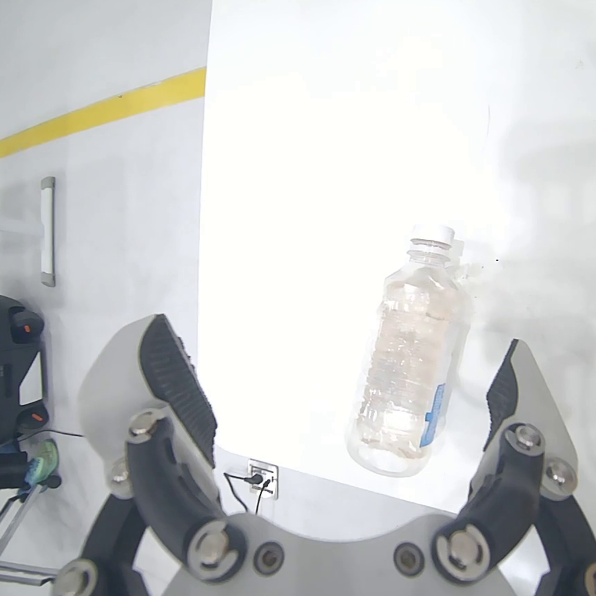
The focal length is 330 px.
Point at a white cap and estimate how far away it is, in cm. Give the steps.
Location: (435, 233)
Edge pixels: (412, 230), (453, 238)
Span in pixels = √((453 − 412)² + (238 − 230)²) = 42 px
Real span ≈ 2.9 cm
Distance from the camera = focal length × real span / span in pixels = 330 × 2.9 / 42 = 22.8 cm
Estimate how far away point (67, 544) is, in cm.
152.6
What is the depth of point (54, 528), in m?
1.554
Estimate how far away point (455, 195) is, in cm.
25.9
